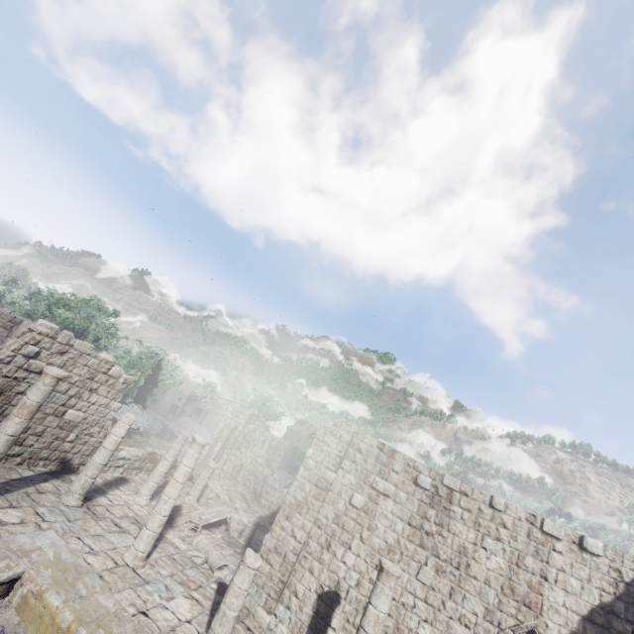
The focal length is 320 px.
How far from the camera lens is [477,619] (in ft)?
30.2

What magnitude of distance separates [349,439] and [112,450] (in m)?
8.85

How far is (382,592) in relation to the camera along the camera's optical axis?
25.3 ft

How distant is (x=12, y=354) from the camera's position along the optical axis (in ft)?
34.9

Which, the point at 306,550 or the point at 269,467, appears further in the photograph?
the point at 269,467

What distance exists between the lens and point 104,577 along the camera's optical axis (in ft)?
28.3

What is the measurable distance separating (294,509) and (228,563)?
4.30 metres

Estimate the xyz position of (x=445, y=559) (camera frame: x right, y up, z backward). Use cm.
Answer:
(407, -768, -1005)

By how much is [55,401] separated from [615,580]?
19.2 metres

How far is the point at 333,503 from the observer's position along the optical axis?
11.5m

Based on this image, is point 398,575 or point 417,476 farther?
point 417,476

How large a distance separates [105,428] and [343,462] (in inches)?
427

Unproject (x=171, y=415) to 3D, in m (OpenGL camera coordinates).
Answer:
(-34.31, -23.30, -74.94)

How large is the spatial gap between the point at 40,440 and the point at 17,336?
13.8ft

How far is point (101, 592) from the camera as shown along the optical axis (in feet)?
24.9

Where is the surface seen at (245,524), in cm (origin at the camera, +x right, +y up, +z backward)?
(-402, -1162, -1775)

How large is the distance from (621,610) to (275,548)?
394 inches

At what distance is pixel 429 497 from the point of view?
10.9 m

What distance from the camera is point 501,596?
932 centimetres

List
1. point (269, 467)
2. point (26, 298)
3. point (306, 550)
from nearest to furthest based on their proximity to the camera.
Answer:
point (306, 550)
point (269, 467)
point (26, 298)

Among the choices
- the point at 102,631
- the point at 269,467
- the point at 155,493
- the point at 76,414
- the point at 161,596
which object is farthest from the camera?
the point at 269,467

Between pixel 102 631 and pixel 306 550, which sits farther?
pixel 306 550

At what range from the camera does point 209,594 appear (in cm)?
1030
